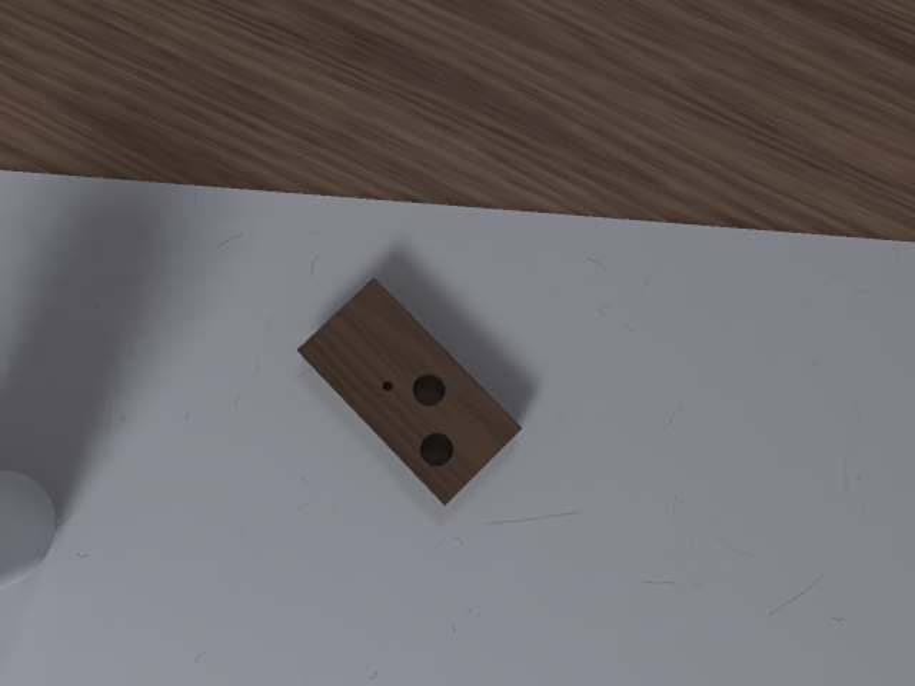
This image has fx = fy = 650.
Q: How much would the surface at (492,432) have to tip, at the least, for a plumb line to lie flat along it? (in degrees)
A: Approx. 90°
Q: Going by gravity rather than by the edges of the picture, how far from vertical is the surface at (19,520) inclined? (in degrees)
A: Approx. 5°
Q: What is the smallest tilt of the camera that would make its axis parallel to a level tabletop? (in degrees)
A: Approx. 82°
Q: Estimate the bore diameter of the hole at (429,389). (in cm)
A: Approx. 1.4 centimeters
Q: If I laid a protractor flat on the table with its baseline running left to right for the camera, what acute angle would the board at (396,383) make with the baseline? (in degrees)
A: Approx. 46°
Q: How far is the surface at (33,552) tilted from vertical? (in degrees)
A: Approx. 6°
